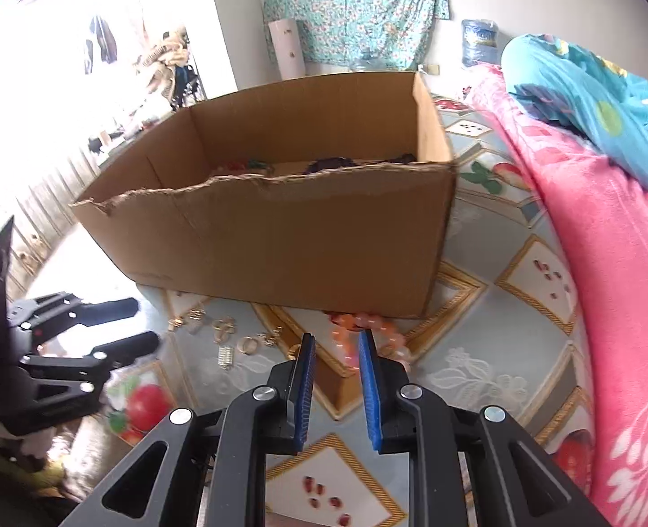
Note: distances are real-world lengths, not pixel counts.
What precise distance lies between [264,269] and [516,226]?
203 millimetres

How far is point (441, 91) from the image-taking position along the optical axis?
167.4 centimetres

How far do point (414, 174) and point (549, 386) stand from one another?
0.452 feet

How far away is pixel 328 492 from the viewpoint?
0.373 ft

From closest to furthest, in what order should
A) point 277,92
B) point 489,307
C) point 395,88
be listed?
point 489,307 → point 395,88 → point 277,92

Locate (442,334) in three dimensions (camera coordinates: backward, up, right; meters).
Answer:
(-0.162, -0.045, 0.076)

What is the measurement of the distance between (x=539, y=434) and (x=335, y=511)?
0.387ft

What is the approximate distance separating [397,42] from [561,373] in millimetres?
2181

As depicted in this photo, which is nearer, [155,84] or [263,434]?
[263,434]

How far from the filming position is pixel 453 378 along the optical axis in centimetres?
13.9

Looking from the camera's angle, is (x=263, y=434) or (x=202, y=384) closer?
(x=263, y=434)

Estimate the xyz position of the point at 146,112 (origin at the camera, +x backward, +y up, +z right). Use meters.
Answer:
(-1.315, 0.981, -1.152)

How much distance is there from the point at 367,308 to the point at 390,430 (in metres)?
0.113

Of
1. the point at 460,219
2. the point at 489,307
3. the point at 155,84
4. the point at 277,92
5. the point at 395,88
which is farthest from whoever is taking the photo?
the point at 155,84

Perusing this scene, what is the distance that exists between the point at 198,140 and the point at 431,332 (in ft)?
1.230

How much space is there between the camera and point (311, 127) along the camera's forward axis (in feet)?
0.998

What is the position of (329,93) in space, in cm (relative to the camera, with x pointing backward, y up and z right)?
(-26.7, 19.0, 0.5)

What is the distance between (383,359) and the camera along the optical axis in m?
0.097

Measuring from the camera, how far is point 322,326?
187 millimetres

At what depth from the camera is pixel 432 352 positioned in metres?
0.156

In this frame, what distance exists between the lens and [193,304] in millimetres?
219

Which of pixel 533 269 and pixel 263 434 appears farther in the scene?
pixel 533 269

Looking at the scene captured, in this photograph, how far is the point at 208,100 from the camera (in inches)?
11.66
